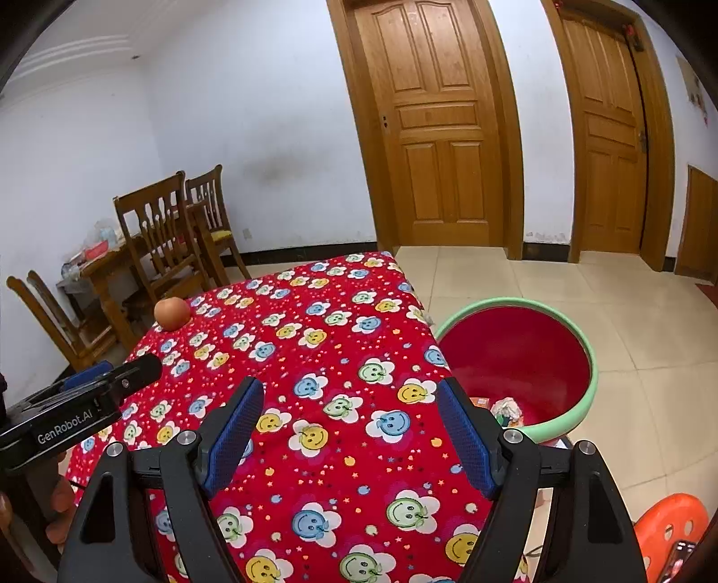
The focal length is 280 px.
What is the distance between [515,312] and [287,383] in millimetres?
345

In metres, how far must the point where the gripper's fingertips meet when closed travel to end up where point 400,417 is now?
0.125

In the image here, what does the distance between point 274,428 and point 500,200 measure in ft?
6.201

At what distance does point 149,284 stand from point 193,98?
5.825ft

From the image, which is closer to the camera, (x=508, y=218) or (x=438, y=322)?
(x=438, y=322)

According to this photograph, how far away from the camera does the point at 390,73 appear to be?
1.313m

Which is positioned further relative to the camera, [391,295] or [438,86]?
[438,86]

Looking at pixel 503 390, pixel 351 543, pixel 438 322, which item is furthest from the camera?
pixel 438 322

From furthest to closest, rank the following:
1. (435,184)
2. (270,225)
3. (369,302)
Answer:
(270,225)
(435,184)
(369,302)

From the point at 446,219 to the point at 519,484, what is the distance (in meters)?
1.961

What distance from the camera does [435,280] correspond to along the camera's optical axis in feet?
5.013

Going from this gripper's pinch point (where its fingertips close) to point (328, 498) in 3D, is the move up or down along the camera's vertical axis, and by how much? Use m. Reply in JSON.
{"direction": "down", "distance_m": 0.114}

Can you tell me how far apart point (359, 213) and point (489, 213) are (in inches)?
35.44

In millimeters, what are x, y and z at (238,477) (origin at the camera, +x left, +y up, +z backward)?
(104, -156, -202)

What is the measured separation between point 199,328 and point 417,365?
1.280ft

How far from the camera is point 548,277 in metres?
1.327

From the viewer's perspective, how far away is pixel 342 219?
185.2 centimetres

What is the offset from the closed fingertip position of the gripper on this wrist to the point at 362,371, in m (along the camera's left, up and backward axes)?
(-0.009, -0.034, -0.165)

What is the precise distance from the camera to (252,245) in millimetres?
2231

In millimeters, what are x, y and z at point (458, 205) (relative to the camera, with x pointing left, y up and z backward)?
(-720, 694, -1705)

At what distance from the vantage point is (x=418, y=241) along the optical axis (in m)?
1.955

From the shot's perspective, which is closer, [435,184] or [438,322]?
[438,322]

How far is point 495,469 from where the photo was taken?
2.45 inches

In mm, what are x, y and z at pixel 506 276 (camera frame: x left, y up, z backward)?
(-888, 177, -1428)

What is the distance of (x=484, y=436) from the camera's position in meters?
0.074

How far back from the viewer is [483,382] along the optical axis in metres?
0.451

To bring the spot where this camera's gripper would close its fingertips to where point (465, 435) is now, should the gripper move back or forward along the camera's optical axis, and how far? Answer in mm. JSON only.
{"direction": "back", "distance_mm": 47}
